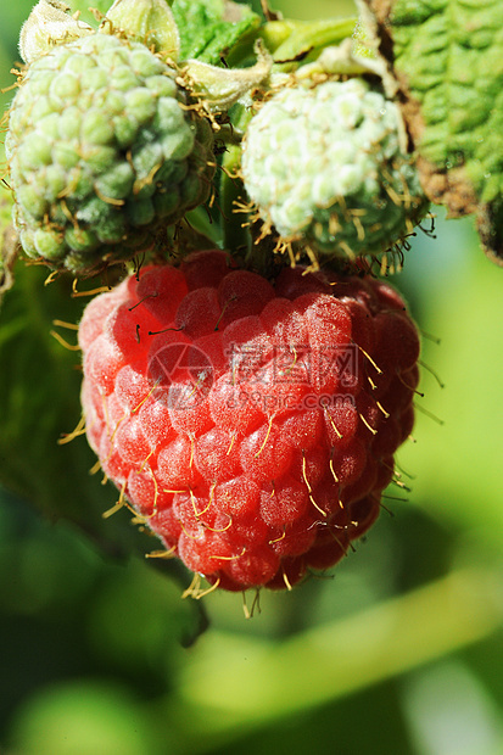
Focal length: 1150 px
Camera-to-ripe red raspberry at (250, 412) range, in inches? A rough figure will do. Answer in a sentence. The distance between the lens and the ripe red raspberry at (250, 412) is 3 in.
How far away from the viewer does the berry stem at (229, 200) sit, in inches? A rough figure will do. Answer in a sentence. In camera coordinates, the berry stem at (229, 200) has a depth of 3 in.
